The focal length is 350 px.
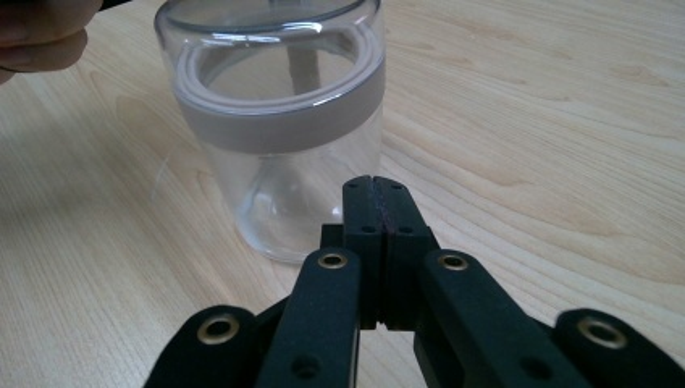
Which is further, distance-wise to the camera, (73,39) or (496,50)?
(496,50)

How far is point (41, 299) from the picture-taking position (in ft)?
0.556

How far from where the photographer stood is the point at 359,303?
0.220 feet

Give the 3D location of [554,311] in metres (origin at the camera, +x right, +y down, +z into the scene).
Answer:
(0.094, 0.052, 0.153)

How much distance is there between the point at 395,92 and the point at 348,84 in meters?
0.165

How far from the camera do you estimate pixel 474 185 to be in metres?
0.203

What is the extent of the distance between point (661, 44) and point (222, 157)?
36.8 cm

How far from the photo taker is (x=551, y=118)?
23.7cm

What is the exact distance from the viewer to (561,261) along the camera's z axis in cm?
16.9

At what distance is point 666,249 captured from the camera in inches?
6.70

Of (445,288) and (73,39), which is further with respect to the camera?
(73,39)

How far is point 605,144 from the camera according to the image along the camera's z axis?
0.219 metres

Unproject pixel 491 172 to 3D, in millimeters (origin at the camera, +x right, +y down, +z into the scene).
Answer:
(89, -13, 208)

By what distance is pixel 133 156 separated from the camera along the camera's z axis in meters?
0.234

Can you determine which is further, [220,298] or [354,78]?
[220,298]

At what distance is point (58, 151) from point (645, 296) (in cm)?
35.2

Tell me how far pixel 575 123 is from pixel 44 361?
1.047 ft

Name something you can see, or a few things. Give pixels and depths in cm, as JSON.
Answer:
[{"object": "jar", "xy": [278, 120], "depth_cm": 10.7}]
